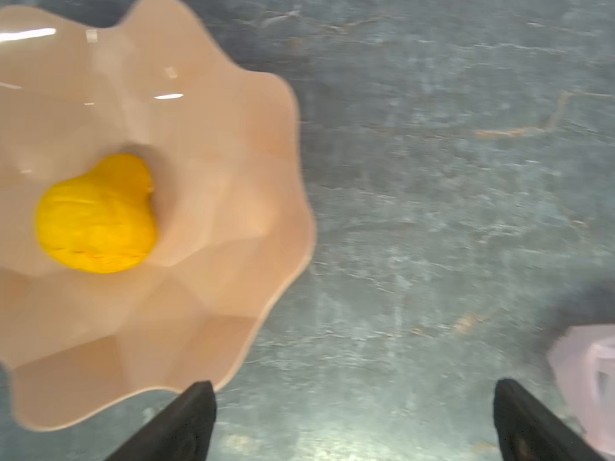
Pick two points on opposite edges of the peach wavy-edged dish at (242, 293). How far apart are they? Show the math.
True size ≈ 22.9 cm
Edge pixels: (99, 28), (131, 396)
Size in the image = √((131 - 99)² + (396 - 28)²) = 369 px
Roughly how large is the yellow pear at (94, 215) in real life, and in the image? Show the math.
True size ≈ 6.7 cm
Edge pixels: (90, 170), (101, 274)
Size in the image = √((101 - 90)² + (274 - 170)²) = 105 px
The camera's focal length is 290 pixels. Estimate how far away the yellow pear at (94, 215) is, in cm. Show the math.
Distance from the camera = focal length · true size / size in the image = 290 · 6.7 / 105 = 18.5 cm
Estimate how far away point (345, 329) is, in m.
0.251
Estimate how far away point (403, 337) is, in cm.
25.5
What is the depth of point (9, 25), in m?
0.178
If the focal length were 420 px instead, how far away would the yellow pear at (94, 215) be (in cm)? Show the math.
Distance from the camera = focal length · true size / size in the image = 420 · 6.7 / 105 = 26.8 cm
